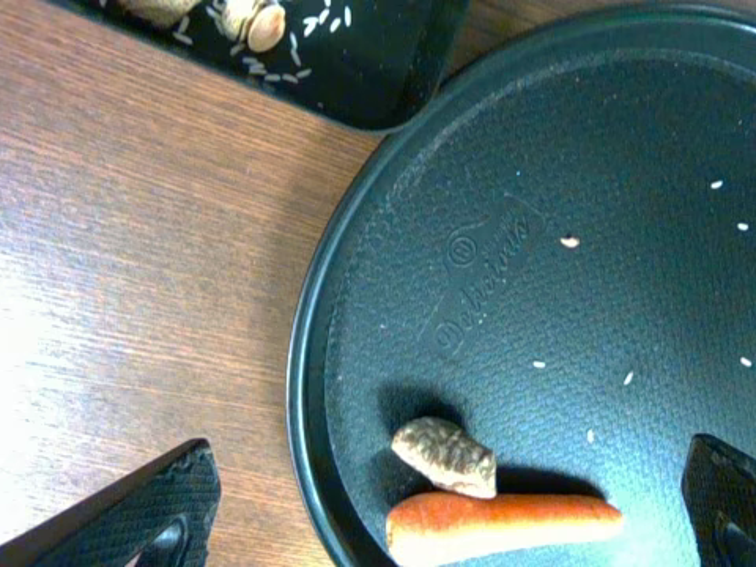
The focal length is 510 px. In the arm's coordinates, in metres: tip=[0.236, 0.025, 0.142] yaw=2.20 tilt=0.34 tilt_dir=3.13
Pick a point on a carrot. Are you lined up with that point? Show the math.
Carrot: at (501, 517)
Where the gripper would land: (386, 298)
Offset right in the image ≈ 0.056 m
Offset up in the image ≈ -0.114 m
Image right, in the arm's axes = (cos(yaw), sin(yaw)) = (cos(2.20), sin(2.20)) = (-0.589, 0.808)
Image up, in the arm's axes = (-sin(yaw), cos(yaw)) = (-0.808, -0.589)
Move = offset right * image right + offset up * image up = 0.056 * (-0.589, 0.808) + (-0.114) * (-0.808, -0.589) = (0.059, 0.112) m
Target = tip + move = (0.236, 0.025) + (0.059, 0.112) = (0.295, 0.137) m
Distance to move = sqrt(0.059^2 + 0.112^2) = 0.127 m
Lined up (within 0.02 m)? 0.127 >= 0.02, so no
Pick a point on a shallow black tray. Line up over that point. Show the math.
Shallow black tray: at (375, 79)
Where the gripper would land: (386, 298)
Offset right in the image ≈ -0.004 m
Offset up in the image ≈ 0.097 m
Image right, in the arm's axes = (cos(yaw), sin(yaw)) = (cos(2.20), sin(2.20)) = (-0.589, 0.808)
Image up, in the arm's axes = (-sin(yaw), cos(yaw)) = (-0.808, -0.589)
Move = offset right * image right + offset up * image up = -0.004 * (-0.589, 0.808) + 0.097 * (-0.808, -0.589) = (-0.076, -0.060) m
Target = tip + move = (0.236, 0.025) + (-0.076, -0.060) = (0.160, -0.035) m
Distance to move = sqrt((-0.076)^2 + (-0.060)^2) = 0.097 m
Lined up to begin with (within 0.02 m)? 0.097 >= 0.02, so no
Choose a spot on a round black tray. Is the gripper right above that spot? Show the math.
Round black tray: at (627, 315)
Where the gripper would land: (386, 298)
Offset right in the image ≈ 0.128 m
Offset up in the image ≈ -0.015 m
Image right, in the arm's axes = (cos(yaw), sin(yaw)) = (cos(2.20), sin(2.20)) = (-0.589, 0.808)
Image up, in the arm's axes = (-sin(yaw), cos(yaw)) = (-0.808, -0.589)
Move = offset right * image right + offset up * image up = 0.128 * (-0.589, 0.808) + (-0.015) * (-0.808, -0.589) = (-0.063, 0.112) m
Target = tip + move = (0.236, 0.025) + (-0.063, 0.112) = (0.173, 0.137) m
Distance to move = sqrt((-0.063)^2 + 0.112^2) = 0.129 m
Lined up (within 0.02 m)? 0.129 >= 0.02, so no
